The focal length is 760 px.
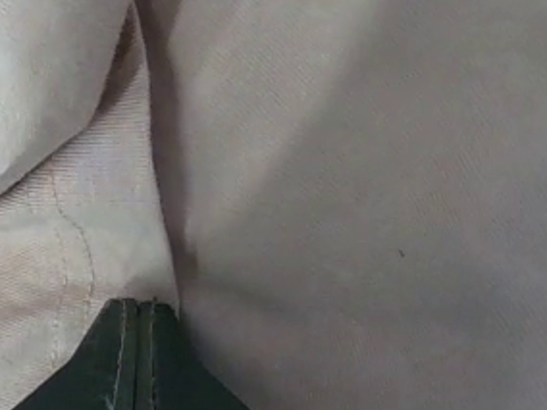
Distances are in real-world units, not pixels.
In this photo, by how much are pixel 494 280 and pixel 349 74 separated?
42 mm

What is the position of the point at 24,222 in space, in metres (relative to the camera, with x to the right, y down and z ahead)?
(-0.051, 0.004, 0.150)

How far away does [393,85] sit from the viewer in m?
0.129

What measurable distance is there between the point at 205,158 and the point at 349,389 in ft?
0.164

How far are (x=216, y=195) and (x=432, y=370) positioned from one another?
49mm

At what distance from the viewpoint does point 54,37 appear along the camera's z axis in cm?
13.0

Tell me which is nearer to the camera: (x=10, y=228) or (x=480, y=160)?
(x=480, y=160)

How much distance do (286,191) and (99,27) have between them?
44 mm

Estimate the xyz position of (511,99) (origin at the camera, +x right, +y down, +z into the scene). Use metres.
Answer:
(0.037, -0.017, 0.127)

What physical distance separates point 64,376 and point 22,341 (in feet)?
0.215

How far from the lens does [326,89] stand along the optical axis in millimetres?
131

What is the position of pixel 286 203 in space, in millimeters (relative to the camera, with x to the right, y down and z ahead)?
(2, 0, 137)

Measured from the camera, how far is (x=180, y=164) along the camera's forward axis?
5.60 inches

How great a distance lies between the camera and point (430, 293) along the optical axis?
134 millimetres

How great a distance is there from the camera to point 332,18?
12.9 centimetres

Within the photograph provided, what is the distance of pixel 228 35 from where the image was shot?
136 millimetres

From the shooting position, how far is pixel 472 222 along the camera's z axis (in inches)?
5.14

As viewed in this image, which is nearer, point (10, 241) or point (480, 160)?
point (480, 160)

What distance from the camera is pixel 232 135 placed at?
0.453ft
